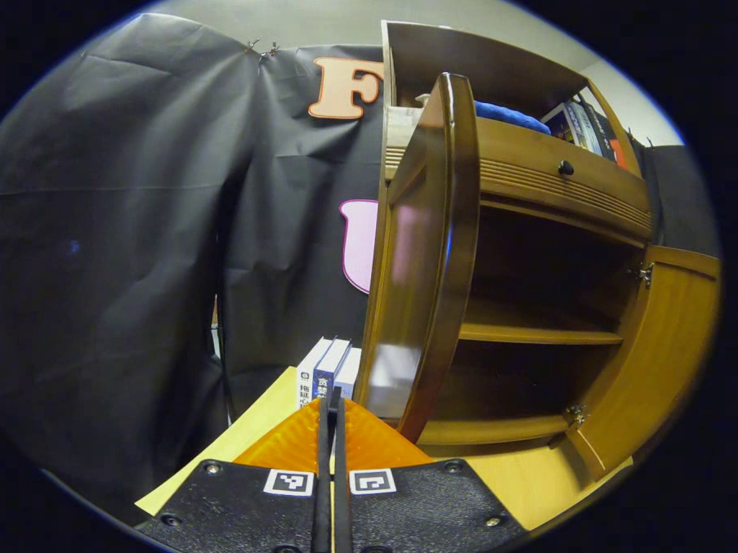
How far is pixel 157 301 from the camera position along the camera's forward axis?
402mm

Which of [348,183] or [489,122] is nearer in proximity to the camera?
[489,122]

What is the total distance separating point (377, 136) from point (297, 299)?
590mm

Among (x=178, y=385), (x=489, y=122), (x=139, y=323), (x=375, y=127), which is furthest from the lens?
(x=375, y=127)

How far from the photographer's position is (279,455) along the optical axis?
0.241ft

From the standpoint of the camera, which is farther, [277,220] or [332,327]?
[332,327]

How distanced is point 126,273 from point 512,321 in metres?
0.704

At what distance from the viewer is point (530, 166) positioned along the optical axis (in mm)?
292

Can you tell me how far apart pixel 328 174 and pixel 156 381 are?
744 mm

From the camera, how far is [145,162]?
0.333 m

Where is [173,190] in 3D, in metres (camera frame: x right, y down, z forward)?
(-0.403, -0.214, 0.411)

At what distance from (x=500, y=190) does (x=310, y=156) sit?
533 mm

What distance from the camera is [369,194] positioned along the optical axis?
2.254 feet

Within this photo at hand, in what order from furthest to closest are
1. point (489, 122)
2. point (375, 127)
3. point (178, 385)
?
point (375, 127), point (178, 385), point (489, 122)

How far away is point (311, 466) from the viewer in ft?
0.225

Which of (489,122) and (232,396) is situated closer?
(489,122)

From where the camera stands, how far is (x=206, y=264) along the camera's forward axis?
529 millimetres

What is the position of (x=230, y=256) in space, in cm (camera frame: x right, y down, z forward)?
(-35.7, -6.3, 61.0)

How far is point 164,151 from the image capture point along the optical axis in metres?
0.370

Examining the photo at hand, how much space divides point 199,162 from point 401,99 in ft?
2.066

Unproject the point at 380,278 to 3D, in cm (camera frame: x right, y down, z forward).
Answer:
(1.6, 0.3, 35.7)

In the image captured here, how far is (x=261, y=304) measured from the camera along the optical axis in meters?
0.669

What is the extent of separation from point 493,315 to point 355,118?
0.690 meters
